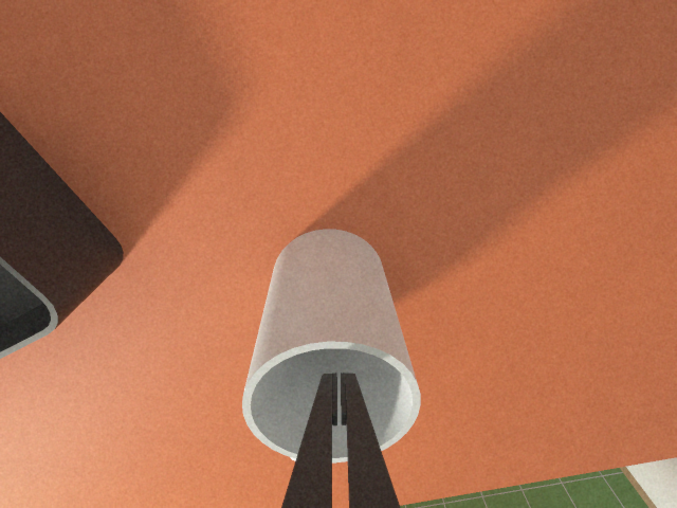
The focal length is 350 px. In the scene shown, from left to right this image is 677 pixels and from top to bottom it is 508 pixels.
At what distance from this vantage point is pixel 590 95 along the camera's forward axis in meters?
0.17

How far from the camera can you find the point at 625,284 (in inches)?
8.65

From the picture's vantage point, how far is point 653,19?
153mm

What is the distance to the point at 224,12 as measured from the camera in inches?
5.75

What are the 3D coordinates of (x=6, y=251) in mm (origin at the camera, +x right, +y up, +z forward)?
(-129, 1, 137)

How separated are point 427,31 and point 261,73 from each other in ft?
0.24

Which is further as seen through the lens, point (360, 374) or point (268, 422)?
point (360, 374)

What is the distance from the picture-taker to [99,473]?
0.29 m

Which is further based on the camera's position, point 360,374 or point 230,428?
point 230,428

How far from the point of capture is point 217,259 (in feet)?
0.66

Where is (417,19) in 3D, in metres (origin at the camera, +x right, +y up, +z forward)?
(0.034, 0.100, 0.150)

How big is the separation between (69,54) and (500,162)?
0.671ft

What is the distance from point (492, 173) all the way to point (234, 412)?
237 millimetres

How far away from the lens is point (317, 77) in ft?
0.52

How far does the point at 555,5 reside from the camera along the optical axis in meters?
0.15

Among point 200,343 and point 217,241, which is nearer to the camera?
point 217,241

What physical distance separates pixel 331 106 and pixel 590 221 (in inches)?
6.20
